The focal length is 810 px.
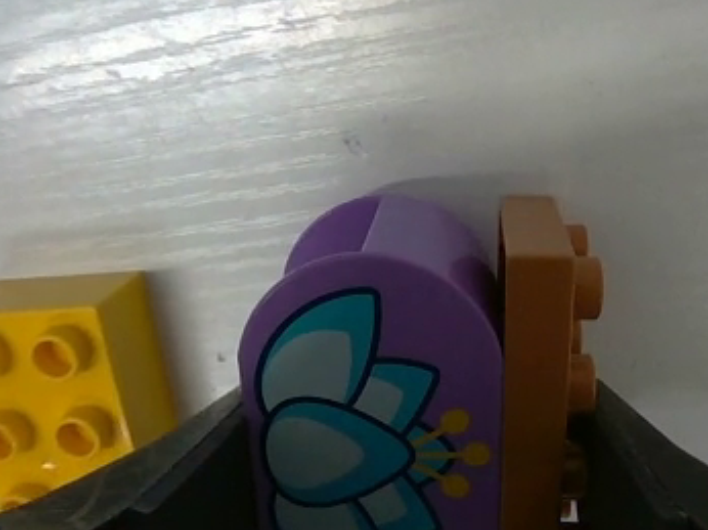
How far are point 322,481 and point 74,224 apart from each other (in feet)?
0.246

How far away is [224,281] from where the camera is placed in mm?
160

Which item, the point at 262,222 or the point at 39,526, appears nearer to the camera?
the point at 39,526

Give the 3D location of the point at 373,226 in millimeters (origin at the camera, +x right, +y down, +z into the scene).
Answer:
(3, -6, 127)

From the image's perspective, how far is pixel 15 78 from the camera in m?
0.155

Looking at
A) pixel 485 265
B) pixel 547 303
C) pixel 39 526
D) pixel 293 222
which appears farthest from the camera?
pixel 293 222

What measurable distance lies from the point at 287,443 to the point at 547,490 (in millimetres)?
40

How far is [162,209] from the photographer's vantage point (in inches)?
6.20

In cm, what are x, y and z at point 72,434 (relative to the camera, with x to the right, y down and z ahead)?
(-5.1, 3.1, 15.4)

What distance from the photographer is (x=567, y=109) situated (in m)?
0.137

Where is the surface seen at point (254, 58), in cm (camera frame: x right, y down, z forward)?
(-1.7, -3.6, 14.5)

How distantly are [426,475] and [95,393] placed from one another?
0.219ft

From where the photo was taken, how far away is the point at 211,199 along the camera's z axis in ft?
0.509

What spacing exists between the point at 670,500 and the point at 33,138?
12.9 centimetres

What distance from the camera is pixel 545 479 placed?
11.7 cm

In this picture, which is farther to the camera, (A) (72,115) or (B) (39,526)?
(A) (72,115)

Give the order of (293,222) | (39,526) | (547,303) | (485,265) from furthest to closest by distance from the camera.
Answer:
(293,222) > (485,265) > (547,303) > (39,526)

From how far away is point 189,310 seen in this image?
163 millimetres

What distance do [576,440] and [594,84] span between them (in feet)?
0.199

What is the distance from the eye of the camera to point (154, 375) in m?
0.163

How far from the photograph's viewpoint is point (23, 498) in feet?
0.520

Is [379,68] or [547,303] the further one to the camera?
[379,68]
